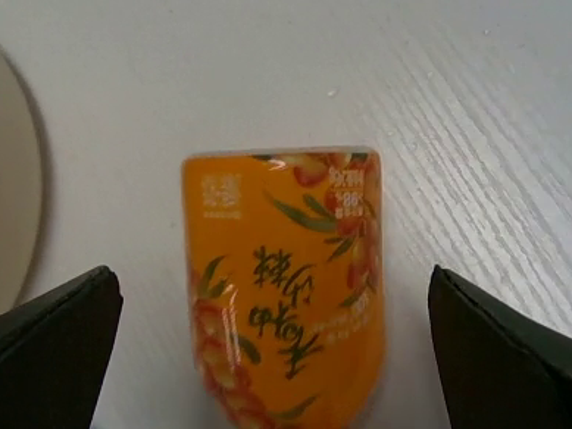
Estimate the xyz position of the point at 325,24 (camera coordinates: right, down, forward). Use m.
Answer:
(0.016, -0.078, 0.236)

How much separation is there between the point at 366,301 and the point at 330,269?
0.018 m

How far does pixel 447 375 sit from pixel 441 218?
93 millimetres

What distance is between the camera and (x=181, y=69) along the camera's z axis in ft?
0.819

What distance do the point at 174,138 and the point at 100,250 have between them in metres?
0.057

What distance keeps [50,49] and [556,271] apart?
0.775 feet

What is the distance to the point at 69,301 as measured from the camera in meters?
0.119

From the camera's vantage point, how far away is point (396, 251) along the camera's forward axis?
0.216 metres

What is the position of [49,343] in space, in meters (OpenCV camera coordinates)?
(-0.045, 0.025, 0.110)

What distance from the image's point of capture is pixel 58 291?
12.5cm

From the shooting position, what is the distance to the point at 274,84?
238mm

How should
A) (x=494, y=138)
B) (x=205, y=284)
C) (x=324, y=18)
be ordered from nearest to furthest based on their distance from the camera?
(x=205, y=284) < (x=494, y=138) < (x=324, y=18)

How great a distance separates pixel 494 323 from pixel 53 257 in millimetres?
204

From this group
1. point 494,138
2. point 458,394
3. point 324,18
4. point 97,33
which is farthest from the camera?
point 97,33

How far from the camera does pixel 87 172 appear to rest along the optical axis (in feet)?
0.833

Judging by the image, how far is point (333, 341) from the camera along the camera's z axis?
162mm

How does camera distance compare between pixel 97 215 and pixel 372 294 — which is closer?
pixel 372 294

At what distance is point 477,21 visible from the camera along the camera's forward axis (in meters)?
0.221

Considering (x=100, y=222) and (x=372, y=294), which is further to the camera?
(x=100, y=222)

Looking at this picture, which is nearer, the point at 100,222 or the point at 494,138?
the point at 494,138

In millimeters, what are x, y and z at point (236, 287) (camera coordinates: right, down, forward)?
(-14, 20, 161)

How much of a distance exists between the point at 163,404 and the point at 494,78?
0.595 feet

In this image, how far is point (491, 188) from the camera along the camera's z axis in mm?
211
